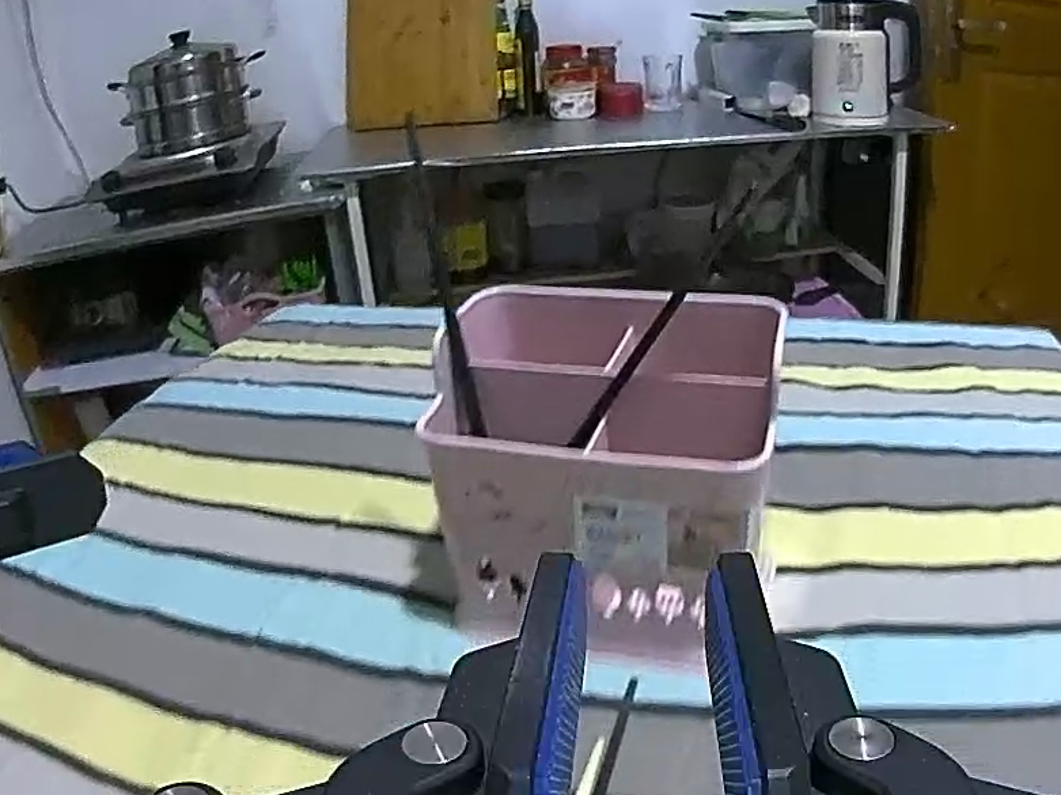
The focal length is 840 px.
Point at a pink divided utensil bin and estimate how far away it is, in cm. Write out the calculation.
Location: (662, 492)
Edge pixels: (428, 458), (767, 485)
Size in pixels = sqrt((767 - 428)**2 + (485 - 458)**2) = 340 px
Actual size ~ 13.8 cm
Depth = focal length * actual size / size in pixels = 840 * 13.8 / 340 = 34.1 cm
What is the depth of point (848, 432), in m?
0.516
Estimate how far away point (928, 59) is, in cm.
151.6
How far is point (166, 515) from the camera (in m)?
0.458
